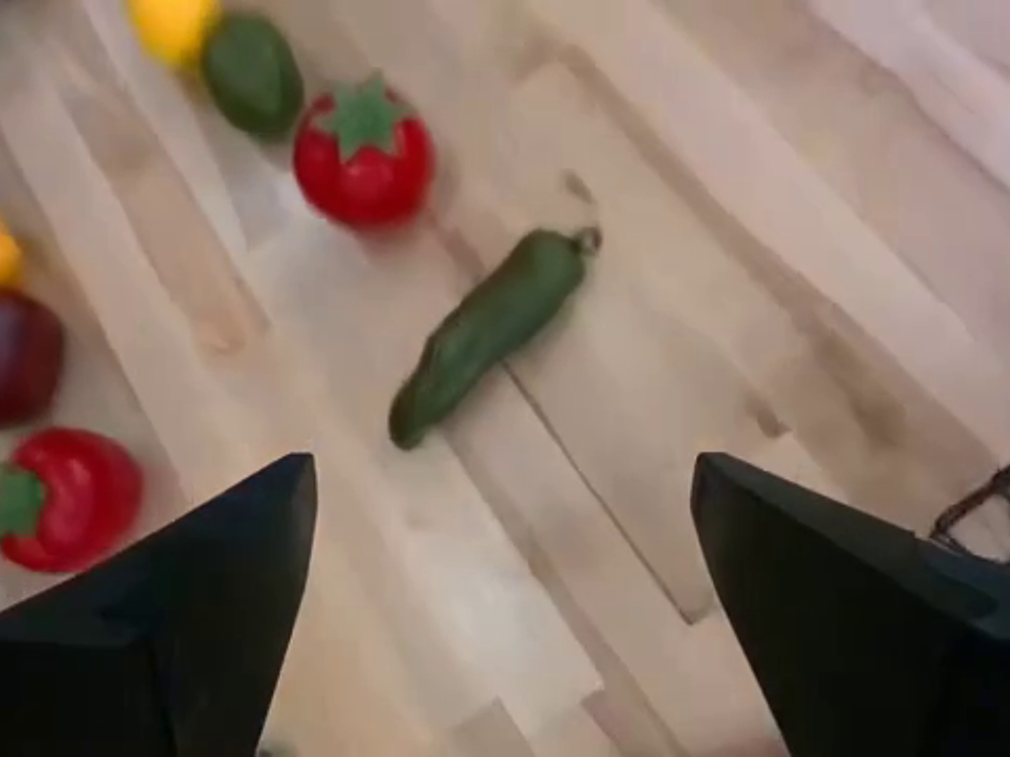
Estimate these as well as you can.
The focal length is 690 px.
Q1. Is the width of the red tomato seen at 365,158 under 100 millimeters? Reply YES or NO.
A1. YES

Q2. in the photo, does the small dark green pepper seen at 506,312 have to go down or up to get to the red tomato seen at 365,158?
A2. up

